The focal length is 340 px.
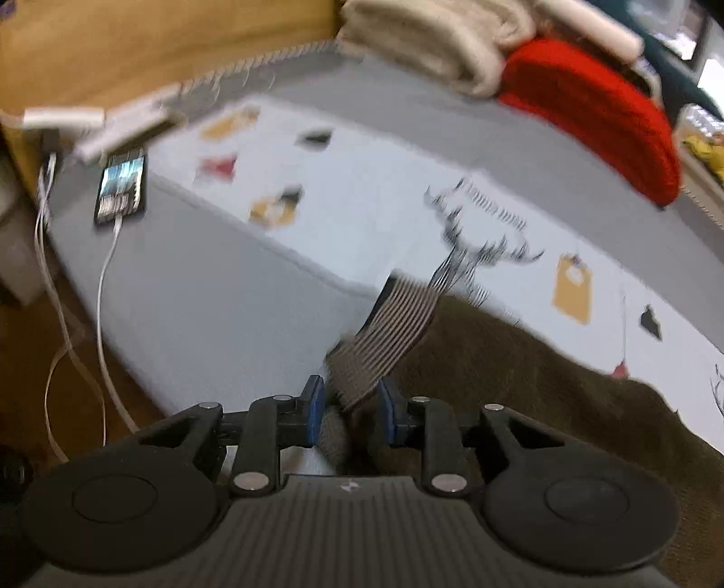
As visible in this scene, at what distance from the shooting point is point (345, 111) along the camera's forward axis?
0.568 meters

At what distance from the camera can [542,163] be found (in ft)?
1.862

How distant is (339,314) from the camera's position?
1.052 ft

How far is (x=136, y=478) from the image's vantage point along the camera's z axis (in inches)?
2.10

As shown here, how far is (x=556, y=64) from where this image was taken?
52.8cm

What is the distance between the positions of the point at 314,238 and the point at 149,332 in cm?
20.6

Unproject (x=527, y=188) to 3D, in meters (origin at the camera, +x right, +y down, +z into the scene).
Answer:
(0.298, -0.203, 0.502)

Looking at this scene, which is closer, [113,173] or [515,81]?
[113,173]

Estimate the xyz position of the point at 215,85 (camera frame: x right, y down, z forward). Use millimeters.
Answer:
(-329, -522, 620)

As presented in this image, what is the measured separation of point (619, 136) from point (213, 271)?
0.910m

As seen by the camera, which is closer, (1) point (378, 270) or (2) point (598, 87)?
(1) point (378, 270)

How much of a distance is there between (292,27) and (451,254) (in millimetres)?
833

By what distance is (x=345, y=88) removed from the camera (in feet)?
2.080

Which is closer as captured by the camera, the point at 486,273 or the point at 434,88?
the point at 486,273

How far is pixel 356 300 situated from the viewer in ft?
1.088

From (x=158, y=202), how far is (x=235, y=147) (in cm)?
15.9

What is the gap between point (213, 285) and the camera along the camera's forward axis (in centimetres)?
32.4
